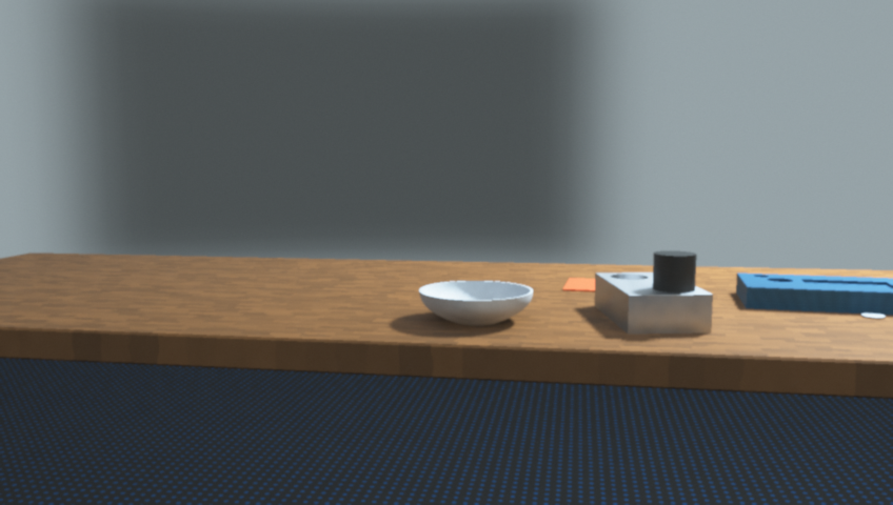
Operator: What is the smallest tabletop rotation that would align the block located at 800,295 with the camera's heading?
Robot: about 75 deg
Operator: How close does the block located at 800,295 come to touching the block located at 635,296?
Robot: about 77 mm
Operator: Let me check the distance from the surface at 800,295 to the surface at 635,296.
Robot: about 216 mm
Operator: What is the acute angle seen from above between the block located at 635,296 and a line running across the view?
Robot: about 88 deg
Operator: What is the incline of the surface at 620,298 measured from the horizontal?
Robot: about 89 deg
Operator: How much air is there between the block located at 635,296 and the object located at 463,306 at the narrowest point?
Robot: about 76 mm
